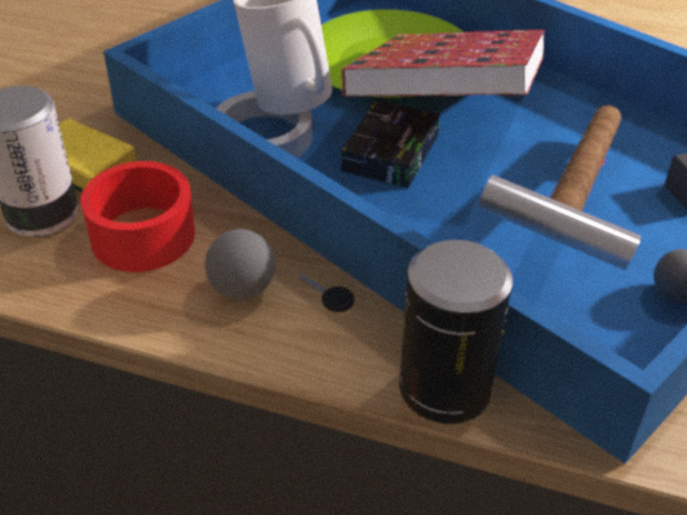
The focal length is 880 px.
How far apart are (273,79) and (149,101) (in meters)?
0.125

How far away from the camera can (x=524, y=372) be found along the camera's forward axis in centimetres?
64.0

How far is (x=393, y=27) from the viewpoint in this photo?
102.5 cm

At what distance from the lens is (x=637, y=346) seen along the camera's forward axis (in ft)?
2.249

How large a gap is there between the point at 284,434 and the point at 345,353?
0.782m

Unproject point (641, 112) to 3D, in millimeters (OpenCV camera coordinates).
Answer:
(303, -148, 915)

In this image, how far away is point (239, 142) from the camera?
762 mm

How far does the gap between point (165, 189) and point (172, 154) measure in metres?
0.093

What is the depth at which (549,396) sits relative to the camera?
63.4 centimetres

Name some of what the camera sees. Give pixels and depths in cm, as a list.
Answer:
- ball [683,276]: 69.1 cm
- box [390,143]: 82.7 cm
- hammer [568,200]: 64.7 cm
- can [26,160]: 71.0 cm

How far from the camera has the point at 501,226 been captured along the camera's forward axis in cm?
78.4

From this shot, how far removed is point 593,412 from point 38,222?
47.6 cm

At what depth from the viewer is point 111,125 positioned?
89.8 cm

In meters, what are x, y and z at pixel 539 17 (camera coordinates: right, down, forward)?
(0.210, -0.258, 0.953)

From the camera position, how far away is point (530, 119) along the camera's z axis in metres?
0.905
